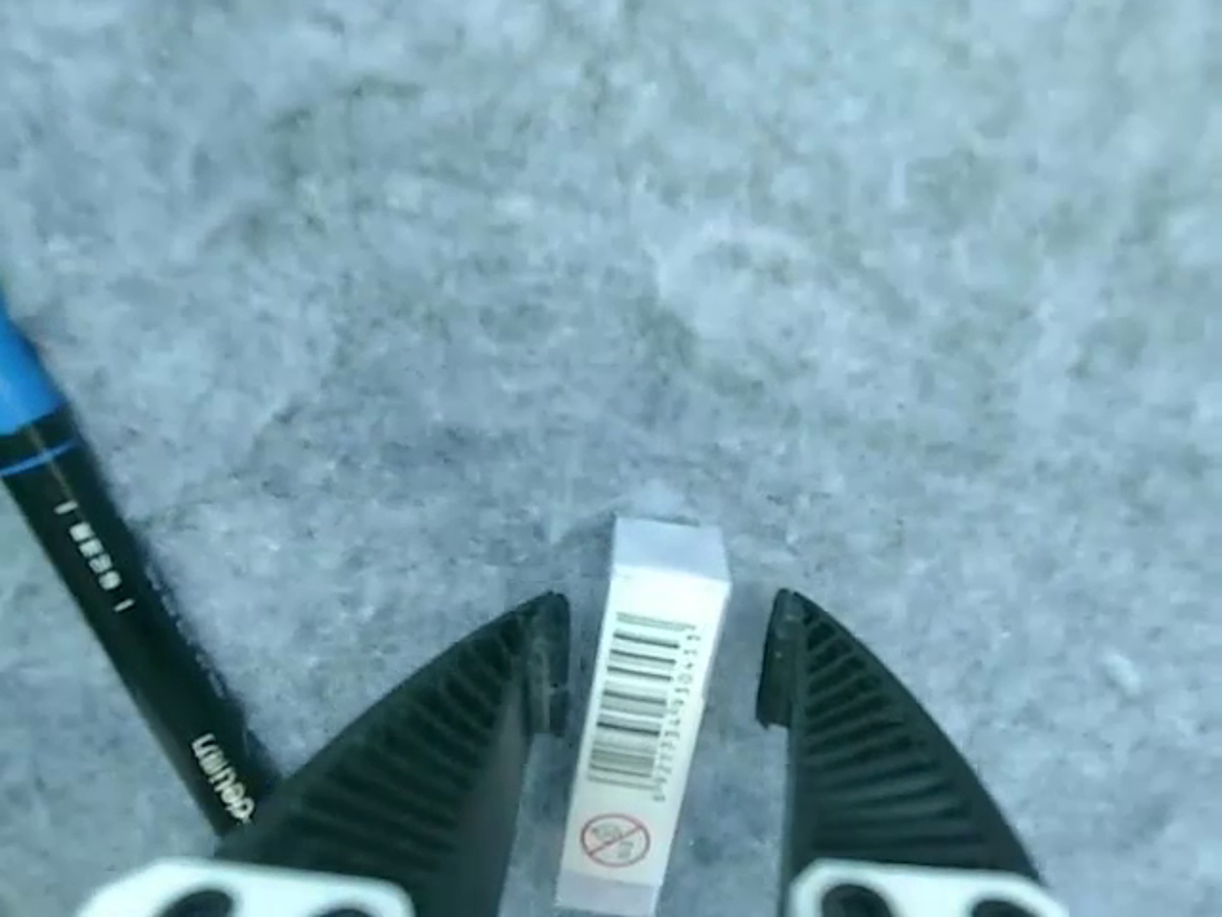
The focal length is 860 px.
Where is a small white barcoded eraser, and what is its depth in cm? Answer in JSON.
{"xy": [648, 734], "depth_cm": 11.6}
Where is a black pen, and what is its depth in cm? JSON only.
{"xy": [115, 595], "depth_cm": 11.8}
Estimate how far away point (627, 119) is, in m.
0.101
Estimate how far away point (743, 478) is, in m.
0.118
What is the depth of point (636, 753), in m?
0.117
